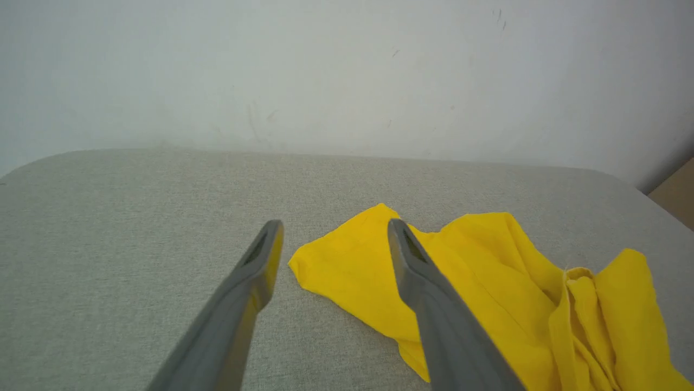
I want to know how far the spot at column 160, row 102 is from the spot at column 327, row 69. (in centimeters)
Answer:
~28.7 cm
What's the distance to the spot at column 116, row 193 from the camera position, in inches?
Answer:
~10.8 in
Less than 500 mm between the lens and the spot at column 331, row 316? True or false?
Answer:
True
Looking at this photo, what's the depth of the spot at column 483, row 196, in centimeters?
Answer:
~38.2 cm
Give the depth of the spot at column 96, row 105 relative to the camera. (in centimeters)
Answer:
~42.2 cm
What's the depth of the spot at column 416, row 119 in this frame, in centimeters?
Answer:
~53.8 cm
